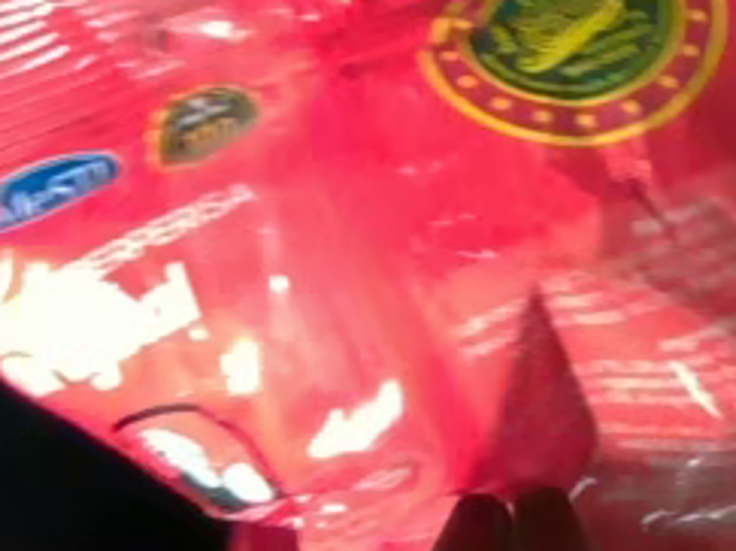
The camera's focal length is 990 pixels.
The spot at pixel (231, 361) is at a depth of 4 inches.
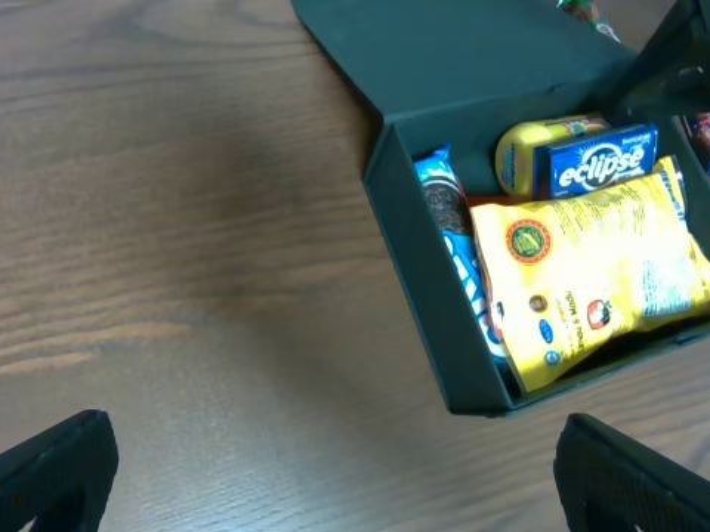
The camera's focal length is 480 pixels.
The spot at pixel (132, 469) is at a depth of 11 inches.
